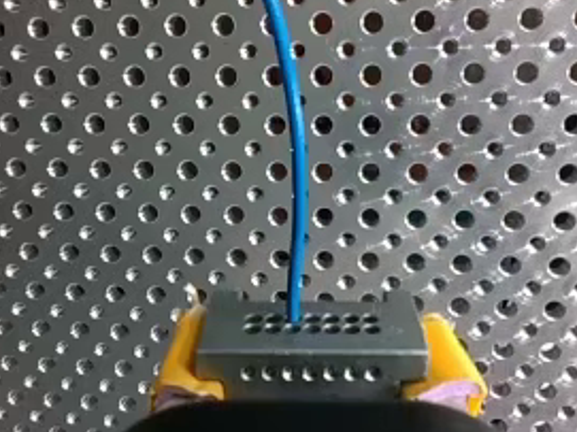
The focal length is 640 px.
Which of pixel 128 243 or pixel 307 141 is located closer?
pixel 307 141

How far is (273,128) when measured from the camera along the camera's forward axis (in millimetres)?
280

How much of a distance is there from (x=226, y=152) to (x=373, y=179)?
0.065 meters

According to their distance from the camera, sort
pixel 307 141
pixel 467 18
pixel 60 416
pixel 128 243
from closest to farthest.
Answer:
pixel 467 18, pixel 307 141, pixel 128 243, pixel 60 416

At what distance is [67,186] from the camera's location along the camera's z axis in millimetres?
296

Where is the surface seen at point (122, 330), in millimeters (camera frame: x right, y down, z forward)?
(-82, 57, 317)

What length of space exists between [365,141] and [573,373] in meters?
0.142

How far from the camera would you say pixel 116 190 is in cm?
29.3

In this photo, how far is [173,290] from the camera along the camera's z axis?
0.302m

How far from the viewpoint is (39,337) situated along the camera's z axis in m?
0.321

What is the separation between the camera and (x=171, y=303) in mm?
304

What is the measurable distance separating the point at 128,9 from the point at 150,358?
0.529ft

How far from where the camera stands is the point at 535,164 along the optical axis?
0.262 m

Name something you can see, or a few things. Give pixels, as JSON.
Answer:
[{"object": "blue cable", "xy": [297, 150]}, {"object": "grey connector", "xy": [314, 328]}]

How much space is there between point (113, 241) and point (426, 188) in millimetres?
145

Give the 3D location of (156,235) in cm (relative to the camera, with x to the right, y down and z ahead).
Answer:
(-6.1, 0.9, 29.6)

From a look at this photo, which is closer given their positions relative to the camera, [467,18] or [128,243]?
[467,18]

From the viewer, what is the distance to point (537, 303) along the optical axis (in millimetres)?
277
